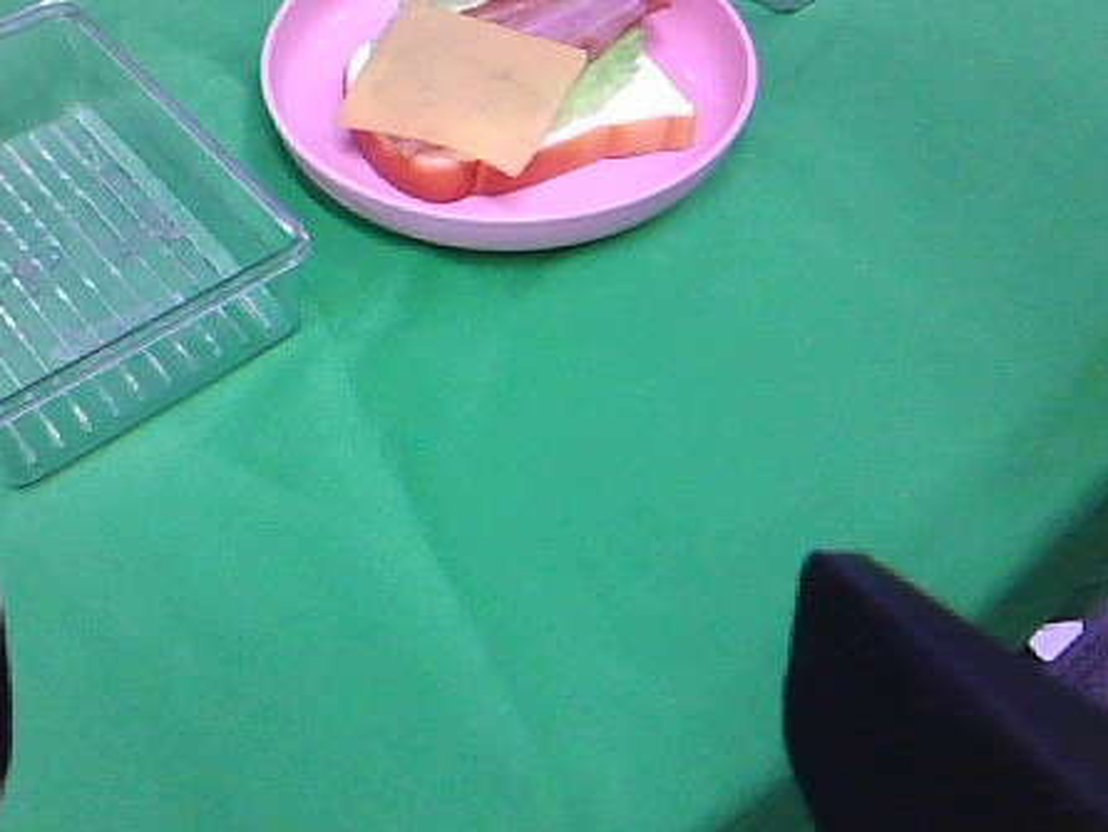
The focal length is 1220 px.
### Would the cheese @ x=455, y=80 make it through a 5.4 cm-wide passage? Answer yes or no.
no

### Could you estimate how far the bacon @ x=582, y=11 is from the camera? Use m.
about 0.545 m

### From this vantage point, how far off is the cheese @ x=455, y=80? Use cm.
about 52.1 cm

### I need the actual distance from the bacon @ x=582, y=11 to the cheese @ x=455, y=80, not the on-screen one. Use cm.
about 7.1 cm

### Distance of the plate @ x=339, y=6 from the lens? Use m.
about 0.573 m

